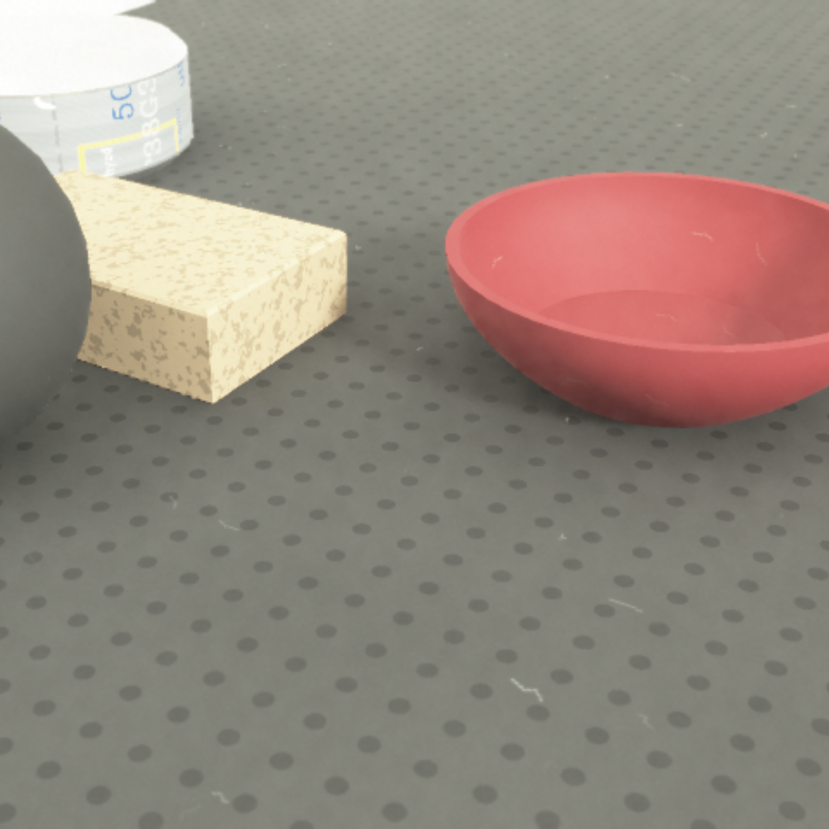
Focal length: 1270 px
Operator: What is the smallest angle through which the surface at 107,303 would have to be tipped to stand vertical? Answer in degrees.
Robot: 0
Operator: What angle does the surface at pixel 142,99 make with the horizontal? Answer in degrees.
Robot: 90
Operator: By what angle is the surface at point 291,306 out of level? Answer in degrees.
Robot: 90
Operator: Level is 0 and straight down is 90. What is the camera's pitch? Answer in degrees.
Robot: 30
